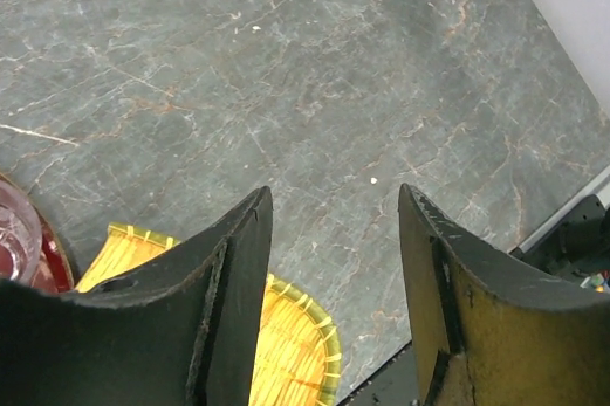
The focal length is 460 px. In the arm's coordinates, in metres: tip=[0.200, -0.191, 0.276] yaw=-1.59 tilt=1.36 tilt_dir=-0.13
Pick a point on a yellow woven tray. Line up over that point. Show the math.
Yellow woven tray: pixel (299, 351)
Going straight down, the gripper lands at: (194, 295)
Error right in the picture ≈ 0.086 m
Error up in the picture ≈ -0.040 m
Picture right, in the arm's axes = (cos(yaw), sin(yaw)) = (cos(-1.59), sin(-1.59)) = (-0.019, -1.000)
Picture up, in the arm's axes = (-sin(yaw), cos(yaw)) = (1.000, -0.019)
Move = error right * picture right + error up * picture up = 0.086 * (-0.019, -1.000) + (-0.040) * (1.000, -0.019) = (-0.042, -0.085) m
Target = tip + move = (0.200, -0.191) + (-0.042, -0.085) = (0.158, -0.276) m
Distance to move = sqrt((-0.042)^2 + (-0.085)^2) = 0.095 m
Lined up to begin with (within 0.02 m)? 0.095 >= 0.02, so no
